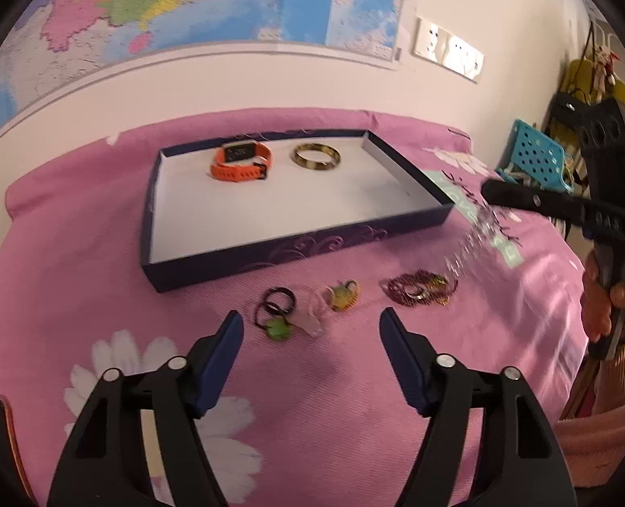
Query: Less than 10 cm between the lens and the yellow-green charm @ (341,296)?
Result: No.
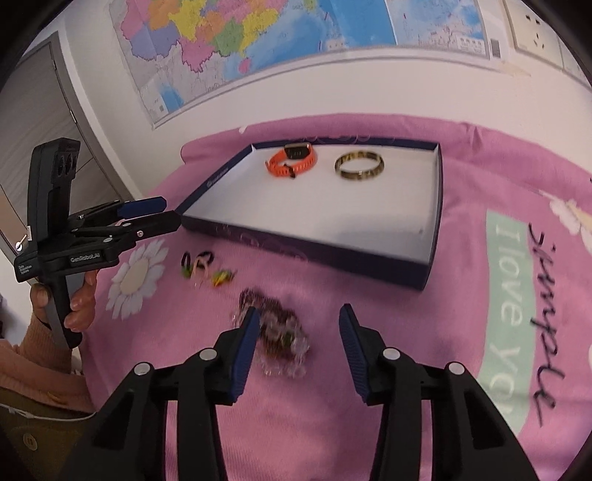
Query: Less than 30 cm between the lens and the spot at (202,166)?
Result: No.
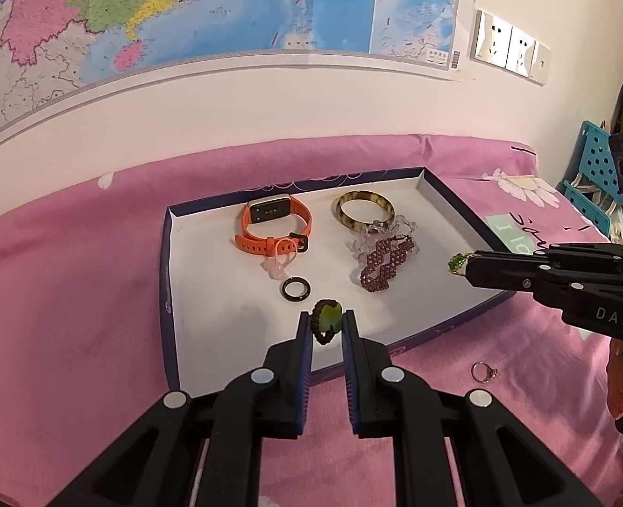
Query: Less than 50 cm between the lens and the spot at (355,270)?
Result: Yes.
